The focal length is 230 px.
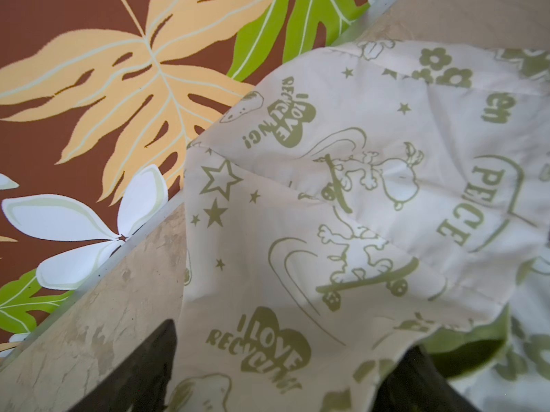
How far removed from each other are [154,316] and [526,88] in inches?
11.86

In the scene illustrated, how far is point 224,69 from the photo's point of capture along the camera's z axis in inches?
8.60

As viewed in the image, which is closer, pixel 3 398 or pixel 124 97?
pixel 124 97

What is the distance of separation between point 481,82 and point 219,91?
20.3 cm

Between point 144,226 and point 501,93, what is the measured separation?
0.345 meters

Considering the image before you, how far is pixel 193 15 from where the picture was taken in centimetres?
18.0

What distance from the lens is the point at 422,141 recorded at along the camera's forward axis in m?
0.126

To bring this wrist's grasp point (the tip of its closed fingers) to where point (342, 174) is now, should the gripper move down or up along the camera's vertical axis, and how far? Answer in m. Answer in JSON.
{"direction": "up", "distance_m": 0.065}

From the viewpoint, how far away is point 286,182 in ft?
0.417

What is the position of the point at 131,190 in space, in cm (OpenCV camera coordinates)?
(-16.4, -1.6, 26.2)

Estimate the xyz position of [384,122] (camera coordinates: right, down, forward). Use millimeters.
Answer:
(64, -46, 137)

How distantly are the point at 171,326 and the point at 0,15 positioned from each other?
20.3cm

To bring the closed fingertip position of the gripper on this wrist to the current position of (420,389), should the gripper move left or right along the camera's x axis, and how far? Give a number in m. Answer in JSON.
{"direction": "right", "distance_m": 0.042}

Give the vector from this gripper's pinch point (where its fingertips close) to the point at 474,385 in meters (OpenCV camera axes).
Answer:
(0.085, 0.021, 0.003)

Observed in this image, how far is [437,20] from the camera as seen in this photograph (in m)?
0.181

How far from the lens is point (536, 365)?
0.092m

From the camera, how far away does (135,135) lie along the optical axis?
8.74 inches

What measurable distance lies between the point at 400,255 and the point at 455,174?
4.9cm

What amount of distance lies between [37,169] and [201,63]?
17.2 cm

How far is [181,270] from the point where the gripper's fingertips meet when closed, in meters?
0.153

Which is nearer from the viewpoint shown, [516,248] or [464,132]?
[516,248]

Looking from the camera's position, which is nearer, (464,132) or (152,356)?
(152,356)

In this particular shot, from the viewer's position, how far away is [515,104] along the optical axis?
0.115 meters

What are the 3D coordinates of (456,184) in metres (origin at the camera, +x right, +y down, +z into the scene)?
(0.087, -0.010, 0.112)

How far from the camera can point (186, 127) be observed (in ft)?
0.791

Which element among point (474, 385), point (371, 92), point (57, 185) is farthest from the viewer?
point (57, 185)

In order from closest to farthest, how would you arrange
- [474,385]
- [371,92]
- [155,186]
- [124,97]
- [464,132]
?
1. [474,385]
2. [464,132]
3. [371,92]
4. [124,97]
5. [155,186]
